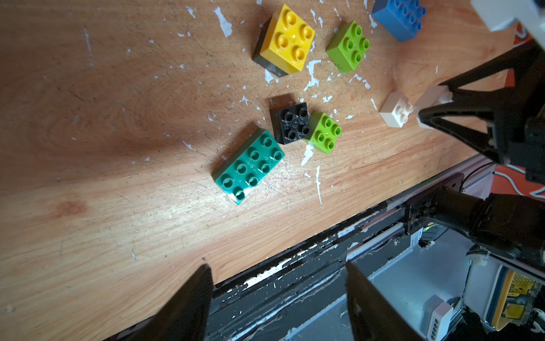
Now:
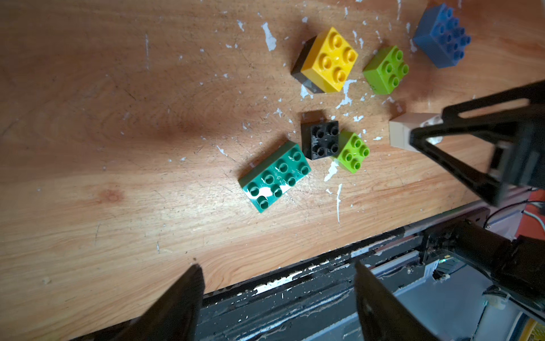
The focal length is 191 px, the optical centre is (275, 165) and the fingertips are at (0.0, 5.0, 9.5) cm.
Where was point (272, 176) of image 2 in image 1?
[244, 165]
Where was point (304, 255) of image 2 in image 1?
[291, 241]
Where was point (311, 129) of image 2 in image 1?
[279, 113]
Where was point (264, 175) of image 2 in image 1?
[236, 165]
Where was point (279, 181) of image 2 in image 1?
[253, 170]
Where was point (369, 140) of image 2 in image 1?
[341, 119]
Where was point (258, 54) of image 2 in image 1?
[214, 41]
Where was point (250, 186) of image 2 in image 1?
[223, 178]
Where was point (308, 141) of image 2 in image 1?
[278, 126]
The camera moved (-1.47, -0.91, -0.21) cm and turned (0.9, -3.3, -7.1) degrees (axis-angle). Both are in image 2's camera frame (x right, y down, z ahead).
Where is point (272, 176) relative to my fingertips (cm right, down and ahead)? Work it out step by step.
Match in image 1: (244, 165)
Lens distortion: small
With the camera's turn undone = (244, 165) rotated by (-0.9, 3.3, 7.1) degrees = (255, 165)
Parallax in x = 255 − 272 = -17 px
Pixels from centre = 255 − 275 = -20 px
Depth = (focal length × move right − pixels from centre × move ahead) ÷ parallax = (191 × (-1.47) − (-20) × (-0.21)) ÷ (-17) = (-280.77 − 4.2) ÷ (-17) = -284.97 ÷ (-17) = 16.8 cm
Right of the camera = (x − centre x) × depth ÷ focal length = (272 − 275) × 16.8 ÷ 191 = -0.3 cm
Down from the camera = (y − centre y) × depth ÷ focal length = (176 − 165) × 16.8 ÷ 191 = 1.0 cm
Offset = (right, down, depth) − fingertips = (-0.3, 1.0, 16.8) − (0.0, 5.0, 9.5) = (-0.3, -4.0, 7.3) cm
Between the fingers? no
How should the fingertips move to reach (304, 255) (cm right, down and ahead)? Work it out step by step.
Match in image 1: (291, 241)
Lens distortion: small
With the camera's turn undone = (291, 241) rotated by (-0.9, 3.3, 7.1) degrees = (292, 247)
Parallax in x = 292 − 304 = -12 px
Pixels from centre = 292 − 275 = 17 px
Depth = (focal length × move right − pixels from centre × move ahead) ÷ parallax = (191 × (-1.47) − 17 × (-0.21)) ÷ (-12) = (-280.77 − (-3.57)) ÷ (-12) = -277.2 ÷ (-12) = 23.1 cm
Right of the camera ≈ 3.5 cm
Down from the camera ≈ 10.2 cm
Offset = (right, down, depth) − fingertips = (3.5, 10.2, 23.1) − (0.0, 5.0, 9.5) = (3.5, 5.2, 13.6) cm
Between the fingers? no
